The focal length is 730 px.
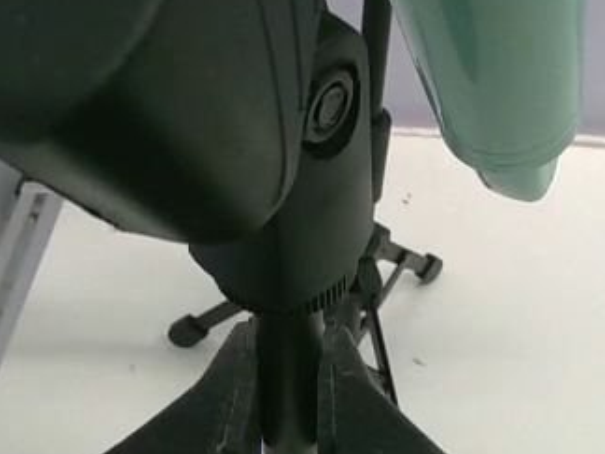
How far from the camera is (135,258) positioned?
0.447 meters

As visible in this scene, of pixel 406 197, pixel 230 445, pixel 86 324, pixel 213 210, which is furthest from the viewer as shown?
pixel 406 197

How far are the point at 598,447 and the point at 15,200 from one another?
40.4 centimetres

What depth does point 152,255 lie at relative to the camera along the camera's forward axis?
0.449m

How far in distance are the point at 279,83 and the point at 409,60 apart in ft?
1.525

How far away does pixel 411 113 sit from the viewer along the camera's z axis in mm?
545

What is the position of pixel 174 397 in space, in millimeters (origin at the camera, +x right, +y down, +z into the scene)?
(-66, 88, 379)

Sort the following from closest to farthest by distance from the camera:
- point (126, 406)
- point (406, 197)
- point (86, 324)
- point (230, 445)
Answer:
point (230, 445), point (126, 406), point (86, 324), point (406, 197)

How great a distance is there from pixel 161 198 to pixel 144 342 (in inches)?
14.22

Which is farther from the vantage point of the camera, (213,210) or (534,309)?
(534,309)

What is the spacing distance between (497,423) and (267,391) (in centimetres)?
27.6

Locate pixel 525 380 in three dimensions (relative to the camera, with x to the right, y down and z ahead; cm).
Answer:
(12.1, 8.3, 39.1)

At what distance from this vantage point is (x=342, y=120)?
9.3 cm

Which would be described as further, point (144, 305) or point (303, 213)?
point (144, 305)

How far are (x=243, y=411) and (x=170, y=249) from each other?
0.359 m

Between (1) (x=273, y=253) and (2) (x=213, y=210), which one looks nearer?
(2) (x=213, y=210)

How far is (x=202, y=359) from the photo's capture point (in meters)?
0.396

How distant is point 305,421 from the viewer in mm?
133

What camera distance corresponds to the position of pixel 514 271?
447mm

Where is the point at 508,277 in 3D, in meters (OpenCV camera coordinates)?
(0.127, 0.031, 0.445)

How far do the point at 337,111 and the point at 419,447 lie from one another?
0.138ft

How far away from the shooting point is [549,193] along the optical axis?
1.642 feet

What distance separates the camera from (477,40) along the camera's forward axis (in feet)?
0.385
